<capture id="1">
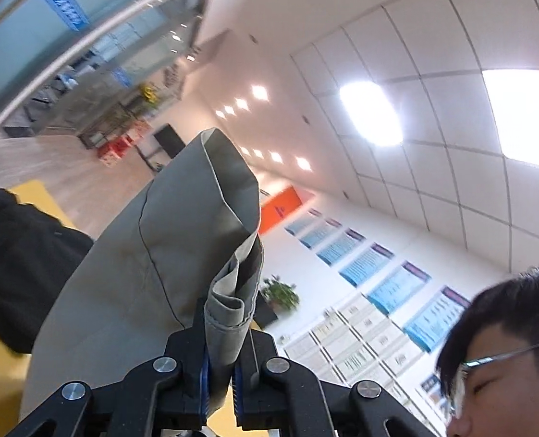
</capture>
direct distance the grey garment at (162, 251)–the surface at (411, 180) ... 3.062 m.
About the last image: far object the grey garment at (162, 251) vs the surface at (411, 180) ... The surface at (411, 180).
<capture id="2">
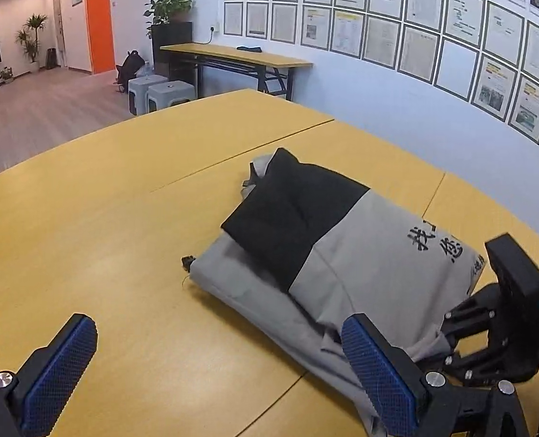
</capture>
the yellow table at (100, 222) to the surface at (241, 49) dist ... 2.149 m.
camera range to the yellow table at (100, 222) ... 0.473 m.
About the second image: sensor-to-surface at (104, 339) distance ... 0.307 m.
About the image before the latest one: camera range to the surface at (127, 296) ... 0.130 m.
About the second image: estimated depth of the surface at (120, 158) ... 0.648 m.
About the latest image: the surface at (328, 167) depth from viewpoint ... 0.732 m.
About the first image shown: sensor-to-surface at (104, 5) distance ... 1.276 m.
